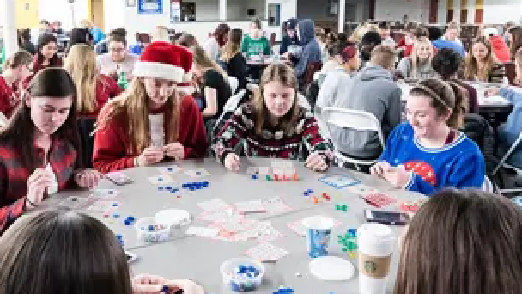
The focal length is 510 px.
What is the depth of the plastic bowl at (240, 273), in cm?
152.3
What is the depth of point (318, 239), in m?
1.720
